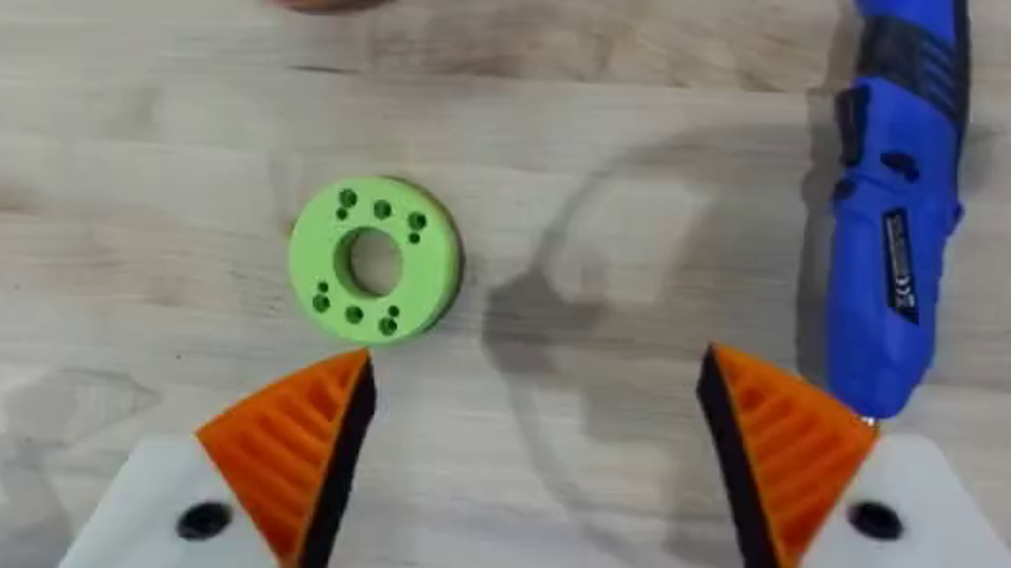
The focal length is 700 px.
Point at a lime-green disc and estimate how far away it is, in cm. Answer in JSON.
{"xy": [375, 260], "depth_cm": 38.2}
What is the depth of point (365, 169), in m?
0.376
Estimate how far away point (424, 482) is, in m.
0.400
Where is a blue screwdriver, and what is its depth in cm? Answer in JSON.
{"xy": [896, 192], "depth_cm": 30.3}
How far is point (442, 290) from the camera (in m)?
0.359
